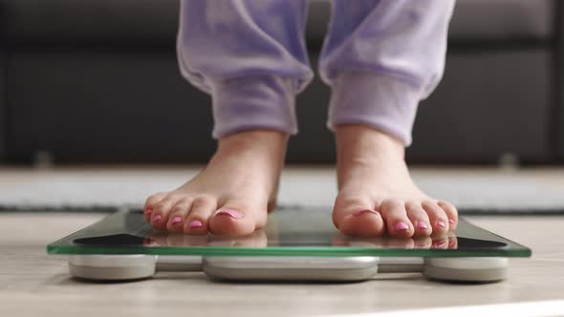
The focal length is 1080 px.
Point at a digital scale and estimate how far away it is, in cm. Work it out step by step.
Position in the image: (284, 253)
Endpoints: (47, 249), (529, 253)
Size in pixels = sqrt((529 - 47)^2 + (253 - 249)^2) = 482 px
Physical size ≈ 30.0 cm
Depth = focal length * physical size / size in pixels = 1080 * 30.0 / 482 = 67.2 cm
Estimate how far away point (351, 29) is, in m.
0.90
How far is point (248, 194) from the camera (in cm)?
80.1
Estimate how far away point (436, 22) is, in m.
0.88
